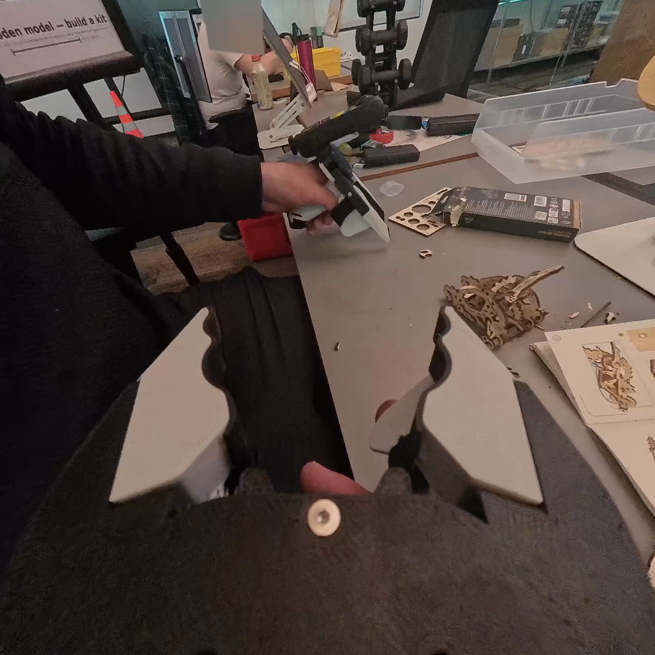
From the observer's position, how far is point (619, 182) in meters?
0.495

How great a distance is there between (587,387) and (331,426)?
235 millimetres

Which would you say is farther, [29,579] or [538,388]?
[538,388]

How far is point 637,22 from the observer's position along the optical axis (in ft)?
6.881

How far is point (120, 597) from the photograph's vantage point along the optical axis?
40mm

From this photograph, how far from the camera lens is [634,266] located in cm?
34.9

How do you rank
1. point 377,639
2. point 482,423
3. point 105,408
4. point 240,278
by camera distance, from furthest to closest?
point 240,278 → point 105,408 → point 482,423 → point 377,639

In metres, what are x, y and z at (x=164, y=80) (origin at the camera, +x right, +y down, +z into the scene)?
(-0.937, -1.417, 1.578)

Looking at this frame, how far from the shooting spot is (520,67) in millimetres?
4068

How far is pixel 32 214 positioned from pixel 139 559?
288mm

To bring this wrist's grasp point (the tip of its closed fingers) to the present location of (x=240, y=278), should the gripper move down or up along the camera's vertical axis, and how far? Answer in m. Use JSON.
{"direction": "up", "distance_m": 0.064}

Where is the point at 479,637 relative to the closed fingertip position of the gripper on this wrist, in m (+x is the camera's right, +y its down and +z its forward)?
(0.020, 0.057, -0.115)

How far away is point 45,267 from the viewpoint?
207 mm

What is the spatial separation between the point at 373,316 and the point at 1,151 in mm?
360

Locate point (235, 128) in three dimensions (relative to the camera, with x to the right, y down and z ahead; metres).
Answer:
(-0.595, -1.291, 1.785)

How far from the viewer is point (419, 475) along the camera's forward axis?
189mm

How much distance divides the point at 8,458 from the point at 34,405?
31 millimetres

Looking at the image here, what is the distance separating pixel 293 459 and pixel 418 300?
9.55 inches

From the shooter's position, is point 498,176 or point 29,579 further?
point 498,176

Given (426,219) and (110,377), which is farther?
(426,219)

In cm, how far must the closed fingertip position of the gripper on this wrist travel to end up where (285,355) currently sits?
18.4

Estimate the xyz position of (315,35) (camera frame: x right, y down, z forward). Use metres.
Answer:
(-0.084, -1.962, 1.845)

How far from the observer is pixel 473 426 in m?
0.071

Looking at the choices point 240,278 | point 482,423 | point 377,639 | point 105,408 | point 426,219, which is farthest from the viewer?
point 426,219

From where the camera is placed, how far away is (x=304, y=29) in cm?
366.8

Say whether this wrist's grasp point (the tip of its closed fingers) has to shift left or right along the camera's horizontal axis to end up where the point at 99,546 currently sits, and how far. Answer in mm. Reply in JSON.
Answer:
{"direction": "left", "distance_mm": 41}

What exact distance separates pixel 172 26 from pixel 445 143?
145.9 cm
